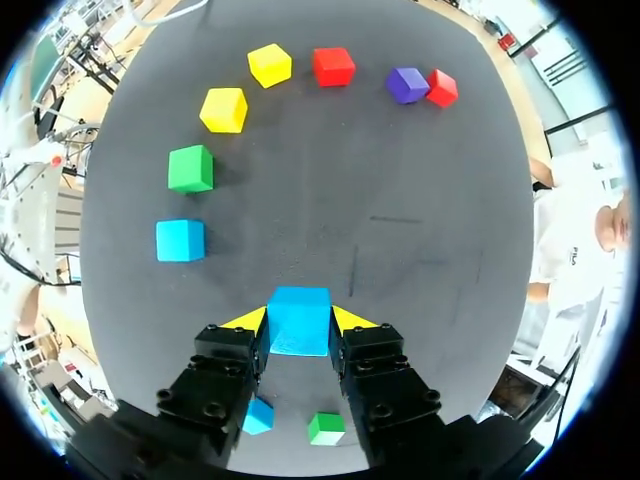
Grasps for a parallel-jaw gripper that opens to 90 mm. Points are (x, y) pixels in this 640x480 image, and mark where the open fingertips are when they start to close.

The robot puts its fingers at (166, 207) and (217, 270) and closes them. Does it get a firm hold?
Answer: Yes

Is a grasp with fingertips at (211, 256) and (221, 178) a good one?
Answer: No

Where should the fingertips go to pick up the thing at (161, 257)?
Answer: [[156, 245], [221, 234]]

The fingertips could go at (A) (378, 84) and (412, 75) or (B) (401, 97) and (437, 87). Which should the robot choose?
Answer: A

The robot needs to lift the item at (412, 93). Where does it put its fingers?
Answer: [[382, 69], [426, 109]]

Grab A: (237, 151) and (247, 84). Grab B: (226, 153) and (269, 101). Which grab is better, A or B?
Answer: A

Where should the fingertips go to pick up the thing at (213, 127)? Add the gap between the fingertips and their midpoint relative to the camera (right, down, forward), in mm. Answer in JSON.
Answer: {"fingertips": [[208, 143], [250, 93]], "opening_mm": 61, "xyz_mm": [-68, -102, 157]}

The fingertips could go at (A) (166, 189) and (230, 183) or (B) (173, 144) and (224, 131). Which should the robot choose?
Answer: A

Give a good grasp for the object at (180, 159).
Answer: [[201, 139], [204, 209]]

